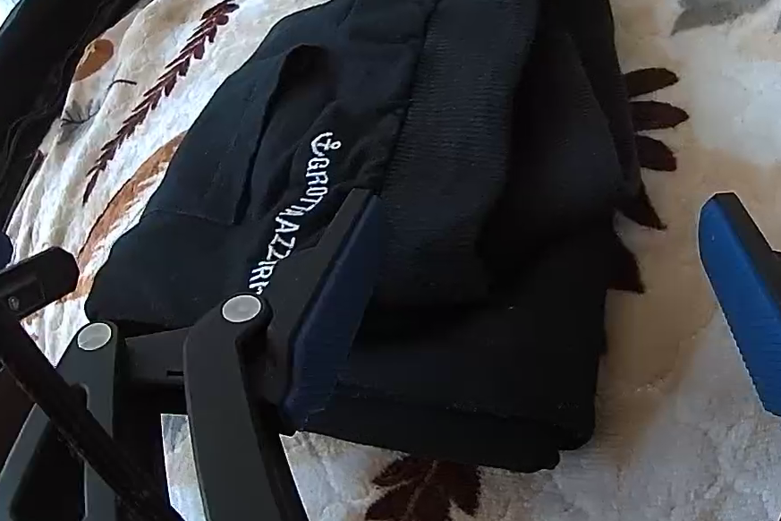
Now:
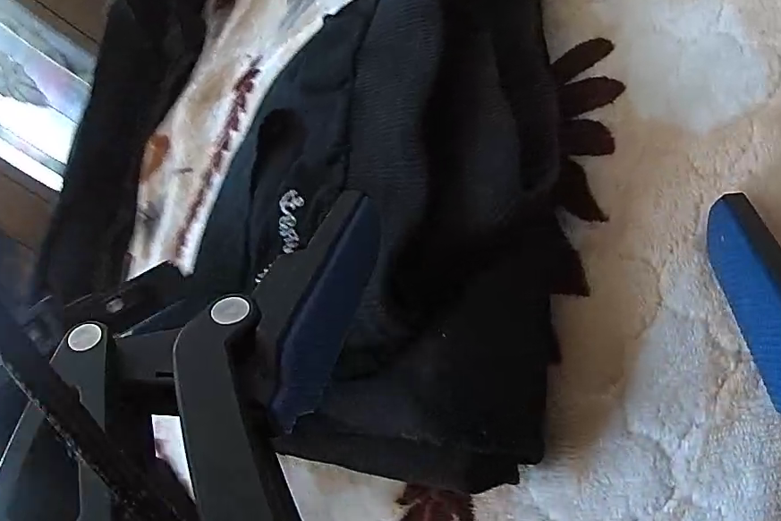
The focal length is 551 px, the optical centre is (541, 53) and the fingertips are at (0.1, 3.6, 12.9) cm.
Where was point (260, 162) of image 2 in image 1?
[279, 94]
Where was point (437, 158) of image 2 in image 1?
[516, 139]
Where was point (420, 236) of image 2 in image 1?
[497, 211]
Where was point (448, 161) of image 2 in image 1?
[525, 145]
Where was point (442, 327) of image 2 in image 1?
[509, 301]
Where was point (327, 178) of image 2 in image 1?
[374, 130]
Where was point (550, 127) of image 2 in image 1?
[630, 135]
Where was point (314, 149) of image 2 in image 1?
[359, 97]
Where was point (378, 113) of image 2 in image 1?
[457, 78]
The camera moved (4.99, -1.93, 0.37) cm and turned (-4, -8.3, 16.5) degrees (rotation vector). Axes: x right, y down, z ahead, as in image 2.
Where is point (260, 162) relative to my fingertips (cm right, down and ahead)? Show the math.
In image 1: (279, 94)
Lens distortion: too large to triangulate
Depth by eye ≈ 19.4 cm
Right of the camera ≈ -11.1 cm
Down from the camera ≈ 4.3 cm
Offset = (right, down, depth) - fingertips = (-11.1, 4.3, 19.4) - (0.1, 3.6, 12.9) = (-11.2, 0.7, 6.5) cm
Between the fingers? no
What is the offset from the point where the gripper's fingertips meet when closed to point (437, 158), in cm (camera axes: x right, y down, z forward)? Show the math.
In image 1: (516, 139)
Lens distortion: small
With the camera's turn undone = (516, 139) rotated by (4, 8.3, -16.5) degrees = (615, 93)
Disparity in x = 615 - 437 = 178 px
Pixels from centre = 615 - 541 = 74 px
Depth = (focal length * move right - pixels from centre * move ahead) / disparity = (551 * 4.99 - 74 * 0.37) / 178 = (2749.49 - 27.38) / 178 = 2722.11 / 178 = 15.3 cm
Right of the camera = (x - centre x) * depth / focal length = (437 - 541) * 15.3 / 551 = -2.9 cm
Down from the camera = (y - centre y) * depth / focal length = (158 - 53) * 15.3 / 551 = 2.9 cm
Offset = (right, down, depth) - fingertips = (-2.9, 2.9, 15.3) - (0.1, 3.6, 12.9) = (-3.0, -0.7, 2.4) cm
Between the fingers? no
